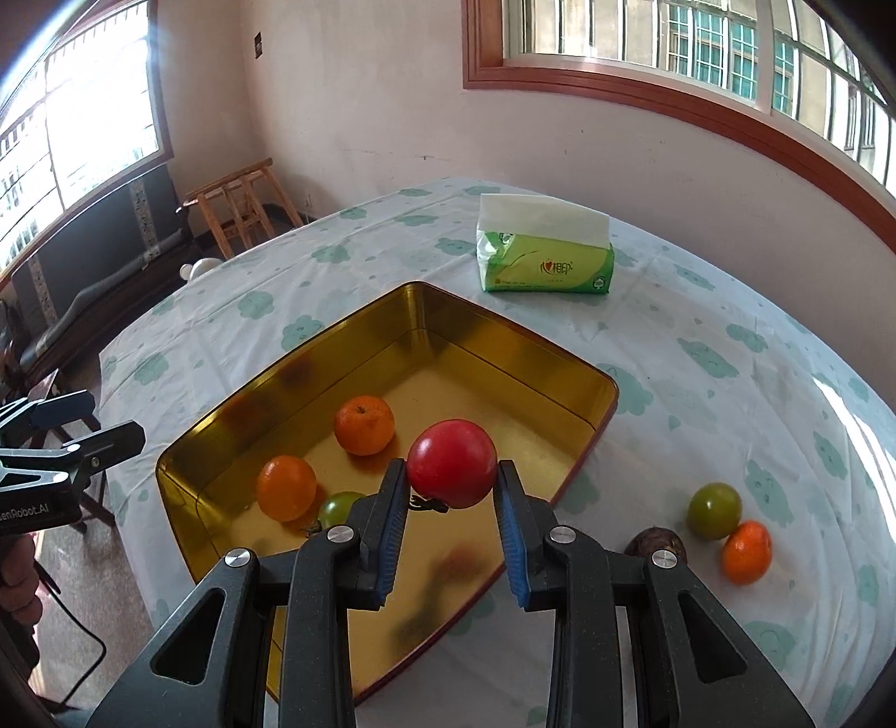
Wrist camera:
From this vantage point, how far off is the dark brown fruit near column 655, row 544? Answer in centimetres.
14.2
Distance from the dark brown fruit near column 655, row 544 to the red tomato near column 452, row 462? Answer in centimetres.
12.8
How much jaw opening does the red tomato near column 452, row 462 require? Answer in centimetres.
3.0
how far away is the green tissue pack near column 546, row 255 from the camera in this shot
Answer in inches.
11.8
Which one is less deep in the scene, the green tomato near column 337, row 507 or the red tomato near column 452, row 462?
red tomato
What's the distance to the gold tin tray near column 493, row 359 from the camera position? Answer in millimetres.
254
